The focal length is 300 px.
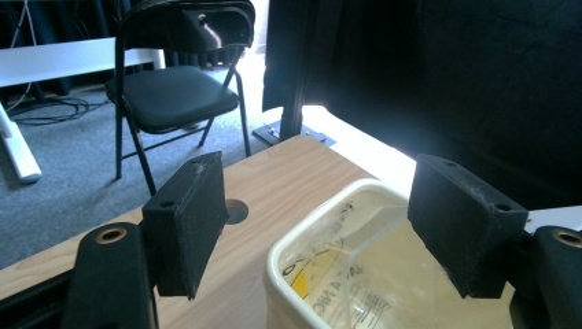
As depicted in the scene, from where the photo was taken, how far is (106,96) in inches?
70.69

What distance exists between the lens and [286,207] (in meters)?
0.453

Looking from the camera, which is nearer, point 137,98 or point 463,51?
point 137,98

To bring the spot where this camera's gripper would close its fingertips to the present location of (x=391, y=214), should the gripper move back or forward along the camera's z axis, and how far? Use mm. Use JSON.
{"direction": "forward", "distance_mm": 183}

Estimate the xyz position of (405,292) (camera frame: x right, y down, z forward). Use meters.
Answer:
(0.123, 0.138, 0.319)

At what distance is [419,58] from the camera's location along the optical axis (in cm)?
116.1

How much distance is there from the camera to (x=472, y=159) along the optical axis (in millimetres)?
1151

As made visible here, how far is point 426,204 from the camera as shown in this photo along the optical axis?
95mm

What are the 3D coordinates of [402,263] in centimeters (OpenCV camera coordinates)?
(11.7, 10.4, 31.0)

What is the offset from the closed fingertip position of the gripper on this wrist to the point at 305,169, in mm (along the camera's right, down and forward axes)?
(16, 0, 417)

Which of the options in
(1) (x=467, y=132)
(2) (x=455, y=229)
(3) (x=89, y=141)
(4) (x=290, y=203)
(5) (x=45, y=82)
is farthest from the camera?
(5) (x=45, y=82)

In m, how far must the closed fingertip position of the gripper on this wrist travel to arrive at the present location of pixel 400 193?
0.195

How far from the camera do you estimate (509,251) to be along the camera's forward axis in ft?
0.230

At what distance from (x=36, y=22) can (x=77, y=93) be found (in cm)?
44.7

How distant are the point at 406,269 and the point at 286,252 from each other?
0.154 metres

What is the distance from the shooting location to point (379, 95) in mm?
1345

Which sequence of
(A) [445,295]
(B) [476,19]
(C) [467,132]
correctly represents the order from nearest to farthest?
(A) [445,295] → (B) [476,19] → (C) [467,132]

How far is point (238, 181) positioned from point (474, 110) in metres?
1.000

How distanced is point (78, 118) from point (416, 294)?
184.7cm

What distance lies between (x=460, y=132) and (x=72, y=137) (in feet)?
5.803

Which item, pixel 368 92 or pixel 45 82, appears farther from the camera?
pixel 45 82

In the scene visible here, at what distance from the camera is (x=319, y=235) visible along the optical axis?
0.870ft

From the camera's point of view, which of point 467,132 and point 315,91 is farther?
point 315,91

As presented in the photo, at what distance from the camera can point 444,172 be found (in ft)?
0.287

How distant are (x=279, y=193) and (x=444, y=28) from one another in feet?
3.212

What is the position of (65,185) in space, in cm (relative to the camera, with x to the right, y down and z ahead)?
(-92.8, 8.6, 121.5)

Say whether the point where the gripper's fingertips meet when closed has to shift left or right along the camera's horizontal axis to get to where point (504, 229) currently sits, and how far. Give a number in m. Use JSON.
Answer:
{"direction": "right", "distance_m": 0.040}
